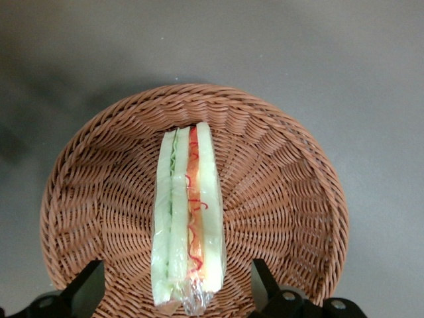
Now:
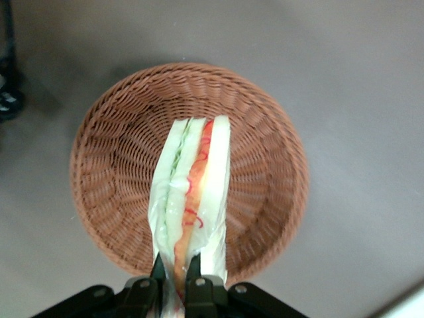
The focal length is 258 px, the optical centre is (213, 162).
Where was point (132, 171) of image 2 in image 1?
[122, 221]
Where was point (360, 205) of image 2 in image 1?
[403, 235]
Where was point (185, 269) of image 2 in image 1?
moved
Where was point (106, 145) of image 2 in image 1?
[88, 193]
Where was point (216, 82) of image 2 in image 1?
[222, 105]
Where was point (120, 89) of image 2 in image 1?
[99, 124]
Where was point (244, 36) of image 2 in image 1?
[248, 46]
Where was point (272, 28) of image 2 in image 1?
[281, 34]
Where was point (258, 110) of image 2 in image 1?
[277, 135]
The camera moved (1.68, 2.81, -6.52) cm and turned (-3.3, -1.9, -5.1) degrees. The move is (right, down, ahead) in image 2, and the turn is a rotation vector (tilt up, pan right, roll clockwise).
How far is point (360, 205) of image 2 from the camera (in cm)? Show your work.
In image 1: (403, 235)
Lens distortion: small
Corrected for the turn = (403, 235) rotated by (3.3, 1.9, 5.1) degrees = (406, 238)
Disparity in x = 406 - 360 = 46 px
Pixels from centre = 406 - 213 = 193 px
Depth = (focal length · move right - pixels from centre · move ahead) / disparity = (258 · 1.68 - 193 · (-6.52)) / 46 = (433.44 - (-1258.36)) / 46 = 1691.8 / 46 = 36.8 cm
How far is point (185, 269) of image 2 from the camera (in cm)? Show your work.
In image 1: it moved, so can't triangulate
Estimated depth ≈ 13.2 cm
